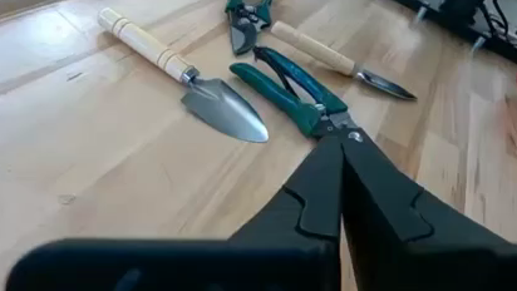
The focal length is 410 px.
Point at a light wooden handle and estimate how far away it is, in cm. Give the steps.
Position in the image: (343, 64)
Endpoints: (273, 26), (354, 70)
Size in the image = sqrt((354 - 273)**2 + (70 - 26)**2) = 92 px
True size ~ 8.4 cm
Depth = focal length * true size / size in the image = 410 * 8.4 / 92 = 37.4 cm
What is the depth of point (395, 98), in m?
0.378
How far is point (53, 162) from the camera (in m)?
0.209
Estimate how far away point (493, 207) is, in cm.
31.0
